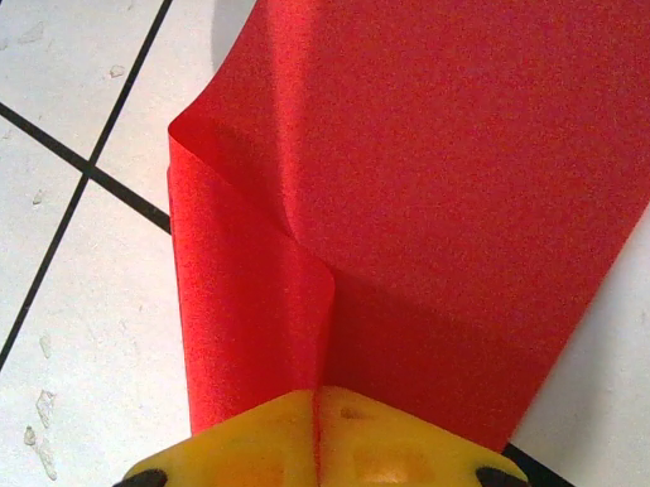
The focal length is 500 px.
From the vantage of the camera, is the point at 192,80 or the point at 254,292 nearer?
the point at 254,292

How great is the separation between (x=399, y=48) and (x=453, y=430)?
0.074 meters

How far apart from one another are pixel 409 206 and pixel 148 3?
0.107 metres

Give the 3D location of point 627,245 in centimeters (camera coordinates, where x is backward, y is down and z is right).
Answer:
(-7.9, 0.0, 4.7)

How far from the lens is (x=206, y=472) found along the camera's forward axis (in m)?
0.067

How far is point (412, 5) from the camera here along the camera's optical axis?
0.103m

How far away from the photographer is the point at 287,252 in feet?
0.341

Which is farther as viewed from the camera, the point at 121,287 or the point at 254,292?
the point at 121,287

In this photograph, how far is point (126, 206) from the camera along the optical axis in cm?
13.4

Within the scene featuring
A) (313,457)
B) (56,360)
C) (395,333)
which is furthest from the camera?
(56,360)

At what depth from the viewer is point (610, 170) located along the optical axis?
8.1 cm

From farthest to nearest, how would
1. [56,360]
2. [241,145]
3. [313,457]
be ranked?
[56,360] → [241,145] → [313,457]

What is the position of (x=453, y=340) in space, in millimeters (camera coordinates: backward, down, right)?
(-88, 17, 22)

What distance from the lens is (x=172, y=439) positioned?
0.114m

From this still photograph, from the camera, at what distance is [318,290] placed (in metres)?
0.099

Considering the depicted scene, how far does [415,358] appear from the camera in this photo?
90mm

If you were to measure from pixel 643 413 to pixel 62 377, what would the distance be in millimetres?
134

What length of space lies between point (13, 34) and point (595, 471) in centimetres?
22.1

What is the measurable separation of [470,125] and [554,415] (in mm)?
52

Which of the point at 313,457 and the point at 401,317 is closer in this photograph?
the point at 313,457

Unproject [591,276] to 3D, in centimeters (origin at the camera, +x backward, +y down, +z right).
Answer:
(-8.0, 0.5, 4.2)

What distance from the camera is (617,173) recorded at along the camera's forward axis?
3.17 inches

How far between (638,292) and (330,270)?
5.2 cm
